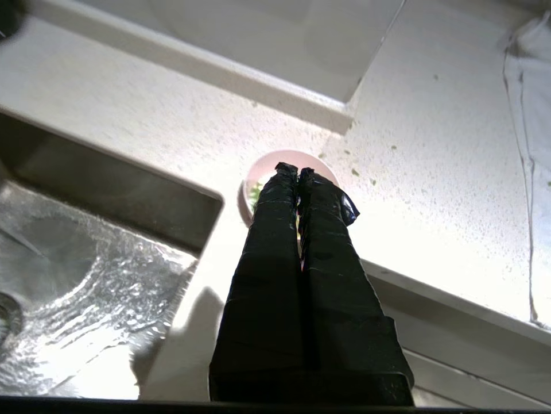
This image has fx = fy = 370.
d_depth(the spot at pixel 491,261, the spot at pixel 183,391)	5.9 inches.
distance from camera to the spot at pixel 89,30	20.8 inches.
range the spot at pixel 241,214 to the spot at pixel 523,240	15.9 inches.
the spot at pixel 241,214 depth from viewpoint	18.3 inches.
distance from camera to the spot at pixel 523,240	21.3 inches.
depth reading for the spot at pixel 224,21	18.6 inches.
